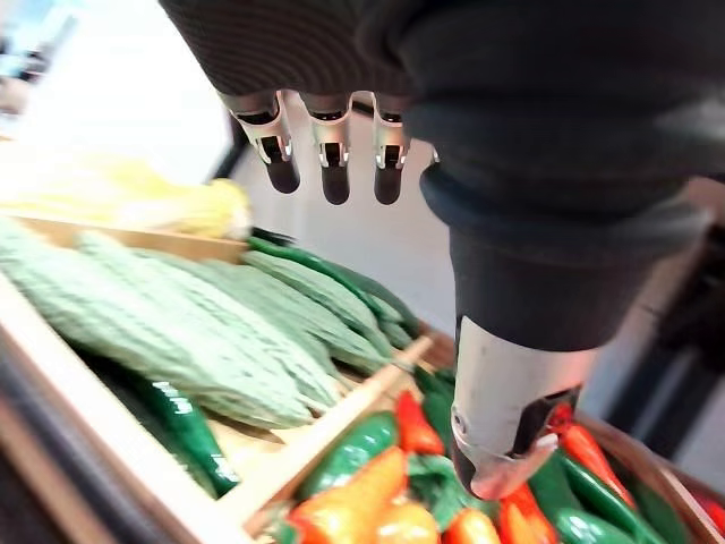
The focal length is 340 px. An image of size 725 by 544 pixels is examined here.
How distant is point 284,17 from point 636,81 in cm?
6.2

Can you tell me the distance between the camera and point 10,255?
21.6 cm

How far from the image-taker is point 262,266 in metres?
0.487

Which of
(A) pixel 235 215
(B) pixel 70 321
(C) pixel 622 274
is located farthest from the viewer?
(A) pixel 235 215

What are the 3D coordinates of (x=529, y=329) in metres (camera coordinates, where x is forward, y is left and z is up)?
(0.075, -0.035, -0.010)

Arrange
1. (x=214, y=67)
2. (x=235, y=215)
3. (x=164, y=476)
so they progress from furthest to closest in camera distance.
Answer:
1. (x=235, y=215)
2. (x=164, y=476)
3. (x=214, y=67)

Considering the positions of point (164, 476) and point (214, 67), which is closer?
point (214, 67)

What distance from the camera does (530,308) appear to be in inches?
2.83

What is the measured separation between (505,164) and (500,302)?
3.3 cm

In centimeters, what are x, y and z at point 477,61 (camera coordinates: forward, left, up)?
(4.6, -1.4, 3.0)

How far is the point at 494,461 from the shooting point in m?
0.105

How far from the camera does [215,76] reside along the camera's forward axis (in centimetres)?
9.0

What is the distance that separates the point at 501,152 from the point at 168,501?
15.3 cm

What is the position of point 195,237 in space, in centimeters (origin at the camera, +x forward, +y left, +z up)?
(45.4, 23.4, 5.9)

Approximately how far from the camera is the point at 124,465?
129 mm

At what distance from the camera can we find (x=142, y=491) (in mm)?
126

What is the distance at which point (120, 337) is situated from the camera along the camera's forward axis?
19.3cm

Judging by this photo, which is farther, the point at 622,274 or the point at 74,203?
the point at 74,203

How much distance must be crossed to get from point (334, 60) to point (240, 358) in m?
0.208

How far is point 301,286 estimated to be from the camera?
0.443m

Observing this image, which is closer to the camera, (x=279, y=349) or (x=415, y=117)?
(x=415, y=117)

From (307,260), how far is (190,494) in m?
0.398

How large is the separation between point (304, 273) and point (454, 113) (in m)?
0.434
